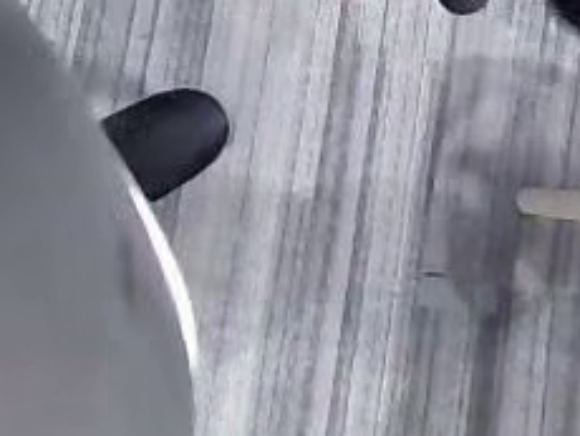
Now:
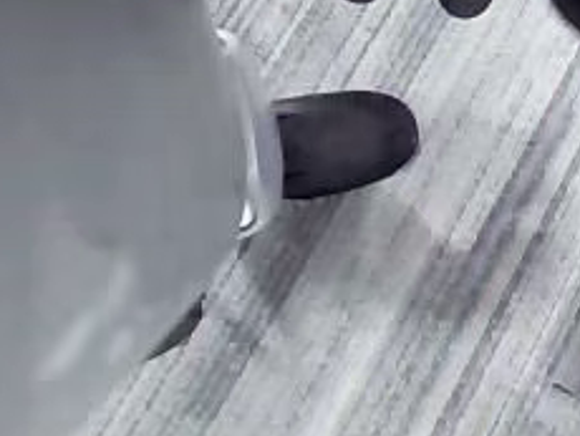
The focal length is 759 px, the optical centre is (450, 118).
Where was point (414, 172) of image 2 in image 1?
[238, 147]
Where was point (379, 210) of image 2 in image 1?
[219, 191]
